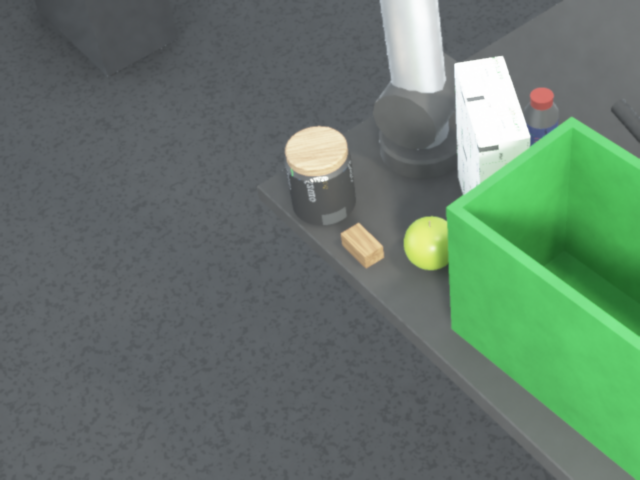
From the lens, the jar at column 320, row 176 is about 5.1 feet away.
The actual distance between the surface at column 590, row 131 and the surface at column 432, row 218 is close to 0.8 feet.
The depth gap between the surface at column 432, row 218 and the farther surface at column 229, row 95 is 4.2 feet.
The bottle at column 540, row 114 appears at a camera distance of 5.3 feet.
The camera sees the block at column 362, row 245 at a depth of 5.1 feet.
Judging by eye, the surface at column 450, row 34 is 9.4 feet from the camera.
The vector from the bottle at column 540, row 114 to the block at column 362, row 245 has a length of 1.0 feet.
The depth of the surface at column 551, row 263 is 5.0 feet.
